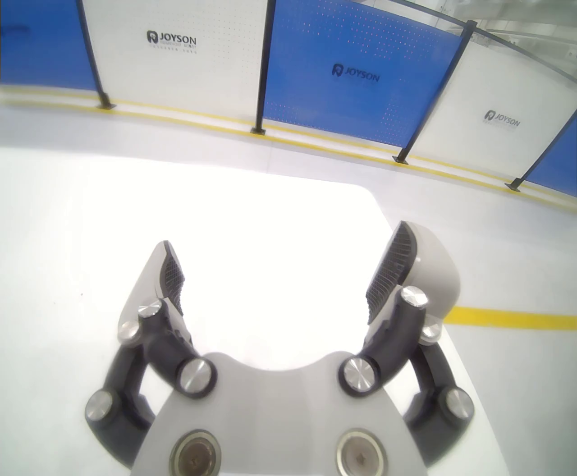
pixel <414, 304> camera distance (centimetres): 7
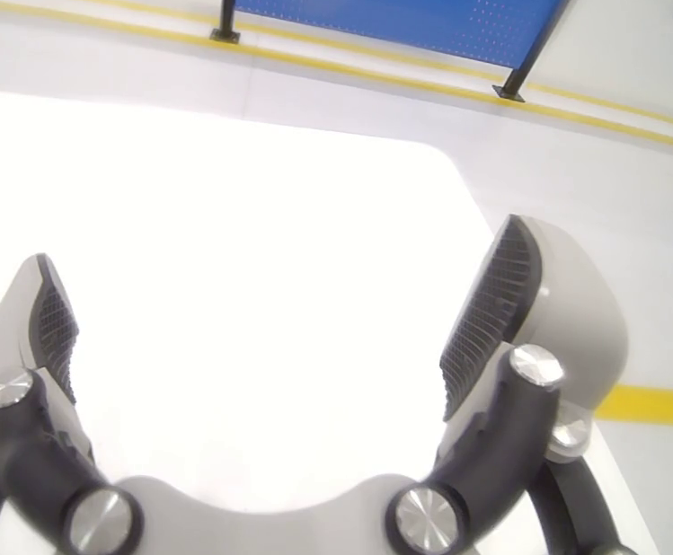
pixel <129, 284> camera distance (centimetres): 25
